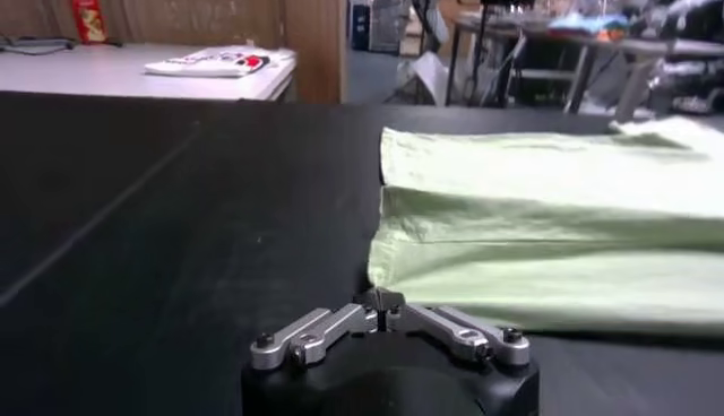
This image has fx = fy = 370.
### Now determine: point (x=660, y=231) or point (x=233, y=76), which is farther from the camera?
point (x=233, y=76)

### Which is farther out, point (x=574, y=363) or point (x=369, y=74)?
point (x=369, y=74)

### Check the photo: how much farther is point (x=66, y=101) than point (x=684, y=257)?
approx. 288mm

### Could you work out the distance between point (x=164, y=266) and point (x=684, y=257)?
approx. 362mm

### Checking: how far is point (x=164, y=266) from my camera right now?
approx. 243mm

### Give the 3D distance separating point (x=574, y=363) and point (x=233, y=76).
approx. 743mm

